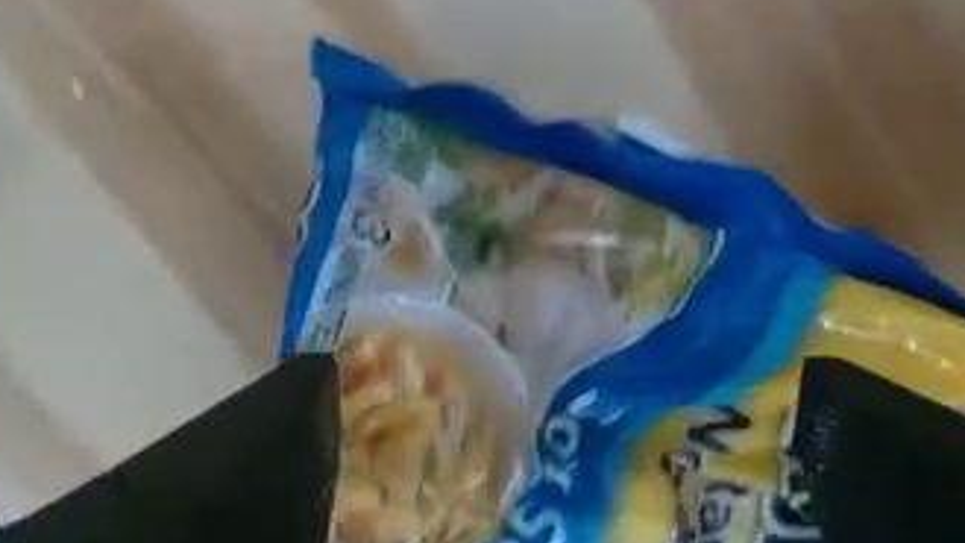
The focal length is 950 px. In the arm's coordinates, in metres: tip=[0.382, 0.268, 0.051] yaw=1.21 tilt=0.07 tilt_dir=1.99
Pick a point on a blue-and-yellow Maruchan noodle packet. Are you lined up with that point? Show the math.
Blue-and-yellow Maruchan noodle packet: at (573, 292)
Going straight down, the gripper lands at: (578, 385)
Error right in the image ~ 0.000 m
Error up in the image ~ 0.009 m
Image right, in the arm's axes = (cos(yaw), sin(yaw)) = (cos(1.21), sin(1.21)) = (0.353, 0.936)
Image up, in the arm's axes = (-sin(yaw), cos(yaw)) = (-0.936, 0.353)
Move = error right * image right + error up * image up = 0.000 * (0.353, 0.936) + 0.009 * (-0.936, 0.353) = (-0.008, 0.003) m
New position = tip + move = (0.382, 0.268) + (-0.008, 0.003) = (0.374, 0.271) m
Length of the move = sqrt((-0.008)**2 + 0.003**2) = 0.009 m
Lined up (within 0.02 m)? 0.009 < 0.02, so yes
